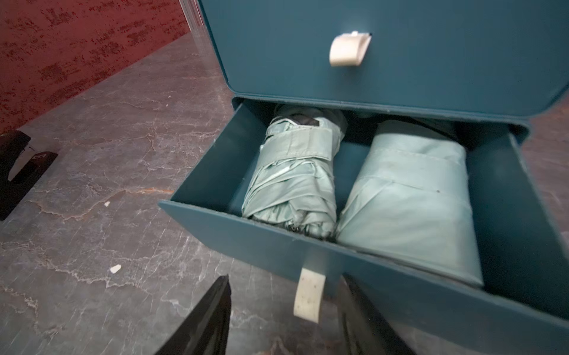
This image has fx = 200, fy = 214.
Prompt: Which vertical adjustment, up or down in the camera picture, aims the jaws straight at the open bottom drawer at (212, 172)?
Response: up

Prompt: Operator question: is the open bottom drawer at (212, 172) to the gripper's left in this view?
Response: yes

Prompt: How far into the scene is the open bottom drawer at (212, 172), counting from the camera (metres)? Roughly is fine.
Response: 0.16 metres

